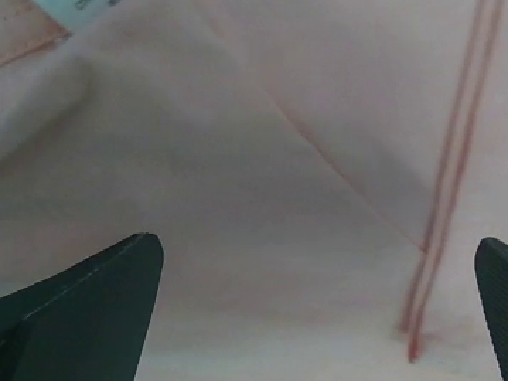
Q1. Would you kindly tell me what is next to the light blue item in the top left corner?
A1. A peach-coloured item is next to it, at the left edge of the photo.

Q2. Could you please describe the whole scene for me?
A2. A pale, pinkish-grey sheet of what looks like fabric fills most of the view, with reddish lines on its right side. Dark gripper fingers show at the lower left and right edges, and bits of something light blue and something peach-coloured appear in the top left corner.

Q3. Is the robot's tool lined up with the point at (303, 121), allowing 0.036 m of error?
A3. Yes.

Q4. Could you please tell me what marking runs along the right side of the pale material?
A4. A pair of roughly parallel reddish lines runs along it.

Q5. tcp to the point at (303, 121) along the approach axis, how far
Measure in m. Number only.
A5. 0.033

